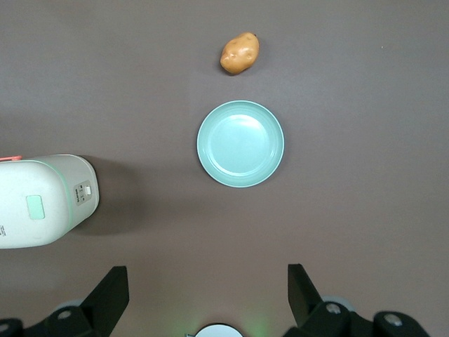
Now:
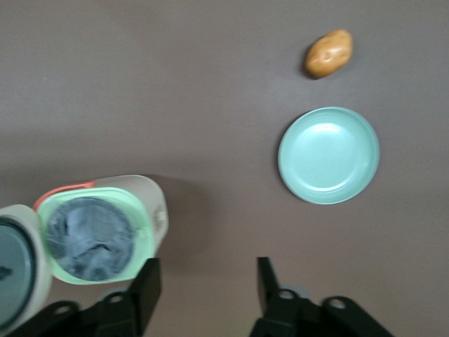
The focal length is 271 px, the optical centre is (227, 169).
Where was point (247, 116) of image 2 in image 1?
[171, 106]
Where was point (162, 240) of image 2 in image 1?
[96, 215]
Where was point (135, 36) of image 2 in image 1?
[72, 31]
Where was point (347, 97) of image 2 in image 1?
[260, 92]
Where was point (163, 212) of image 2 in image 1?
[90, 187]
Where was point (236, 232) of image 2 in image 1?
[162, 210]
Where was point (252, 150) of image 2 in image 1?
[176, 137]
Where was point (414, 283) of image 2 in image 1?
[321, 262]
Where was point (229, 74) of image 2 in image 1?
[155, 69]
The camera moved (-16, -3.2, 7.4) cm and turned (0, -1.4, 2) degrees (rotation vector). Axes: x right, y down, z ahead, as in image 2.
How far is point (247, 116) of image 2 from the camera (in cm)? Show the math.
Same point in image 1: (171, 106)
Lens distortion: small
With the camera's turn undone = (171, 106) rotated by (0, 1.4, -2) degrees = (176, 108)
Disparity in x = 176 - 247 = -71 px
Pixels from centre = 176 - 227 = -51 px
Depth = (focal length * move right - pixels from centre * move ahead) / disparity = (271 * (-16) - (-51) * 7.4) / (-71) = (-4336 - (-377.4)) / (-71) = -3958.6 / (-71) = 55.8 cm
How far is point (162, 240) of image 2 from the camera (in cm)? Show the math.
Same point in image 1: (96, 215)
Lens distortion: small
With the camera's turn undone = (96, 215) rotated by (0, 1.4, -2) degrees = (106, 219)
Disparity in x = 106 - 162 = -56 px
Pixels from centre = 106 - 227 = -121 px
Depth = (focal length * move right - pixels from centre * move ahead) / disparity = (271 * (-16) - (-121) * 7.4) / (-56) = (-4336 - (-895.4)) / (-56) = -3440.6 / (-56) = 61.4 cm
